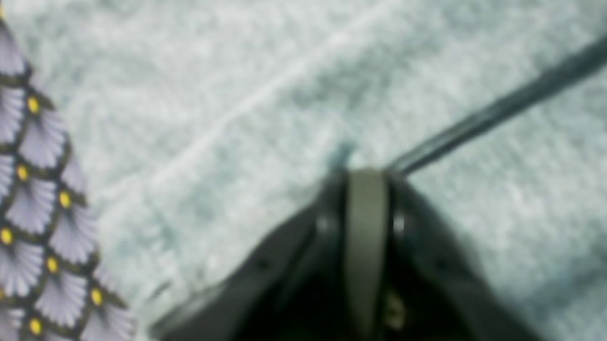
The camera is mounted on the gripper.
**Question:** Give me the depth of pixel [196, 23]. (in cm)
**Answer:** approx. 14.0 cm

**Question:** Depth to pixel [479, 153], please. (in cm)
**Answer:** approx. 9.7 cm

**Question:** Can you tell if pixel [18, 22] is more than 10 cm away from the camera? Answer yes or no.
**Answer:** yes

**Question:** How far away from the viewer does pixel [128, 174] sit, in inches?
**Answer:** approx. 5.9 in

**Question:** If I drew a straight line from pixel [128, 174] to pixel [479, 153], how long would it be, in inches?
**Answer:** approx. 4.2 in

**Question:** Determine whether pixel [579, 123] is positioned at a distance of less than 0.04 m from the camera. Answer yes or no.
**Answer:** no

